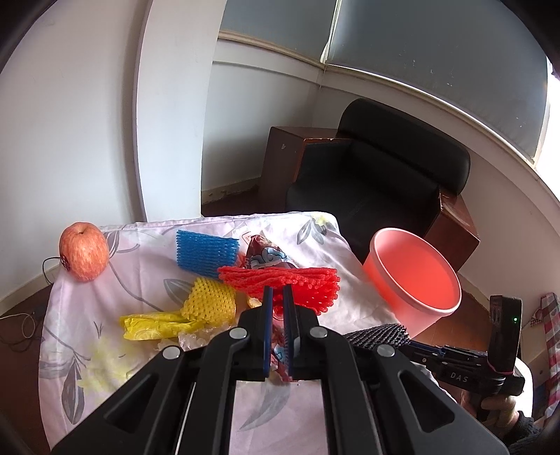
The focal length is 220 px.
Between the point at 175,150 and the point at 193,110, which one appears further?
the point at 175,150

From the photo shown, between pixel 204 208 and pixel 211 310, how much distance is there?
1.06 m

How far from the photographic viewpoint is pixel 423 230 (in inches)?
25.54

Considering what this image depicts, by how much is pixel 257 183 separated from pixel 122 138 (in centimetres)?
97.3

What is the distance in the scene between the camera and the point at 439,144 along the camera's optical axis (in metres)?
0.81

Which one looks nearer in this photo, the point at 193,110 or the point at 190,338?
the point at 190,338

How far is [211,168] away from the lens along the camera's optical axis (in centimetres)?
114.4

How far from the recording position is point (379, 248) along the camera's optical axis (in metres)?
0.41

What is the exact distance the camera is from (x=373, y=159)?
3.303 feet

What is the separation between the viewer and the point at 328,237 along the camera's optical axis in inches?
15.51

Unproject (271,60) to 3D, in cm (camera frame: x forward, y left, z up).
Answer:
(88.3, 3.3, 96.3)

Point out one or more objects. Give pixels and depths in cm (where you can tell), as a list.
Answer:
- apple [83,252]
- yellow bag [154,325]: 18.0 cm
- black armchair [381,168]: 98.7 cm
- yellow foam net [210,301]
- blue foam net [206,255]

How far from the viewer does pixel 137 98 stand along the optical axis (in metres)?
0.47

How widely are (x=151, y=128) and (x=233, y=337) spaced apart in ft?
2.50

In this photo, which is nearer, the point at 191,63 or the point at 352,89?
the point at 191,63

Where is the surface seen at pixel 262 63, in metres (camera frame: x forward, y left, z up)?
(0.865, 0.082, 0.918)

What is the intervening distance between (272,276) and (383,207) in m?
0.86

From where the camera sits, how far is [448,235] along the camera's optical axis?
0.52m
